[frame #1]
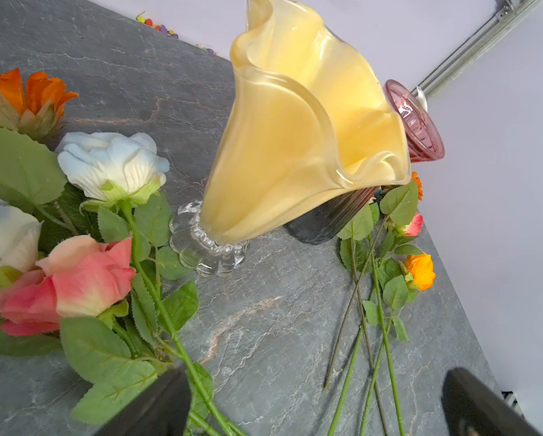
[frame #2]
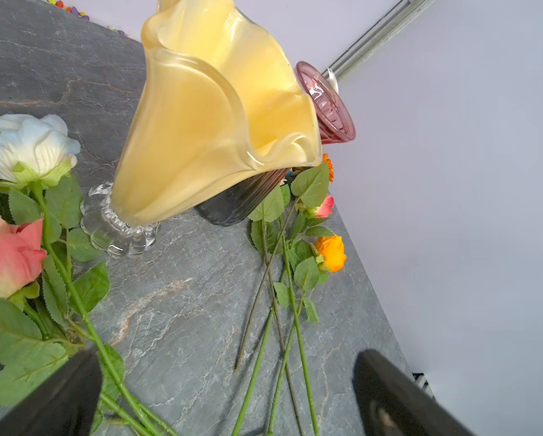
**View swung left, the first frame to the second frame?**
no

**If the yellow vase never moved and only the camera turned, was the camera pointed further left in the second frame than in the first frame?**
no

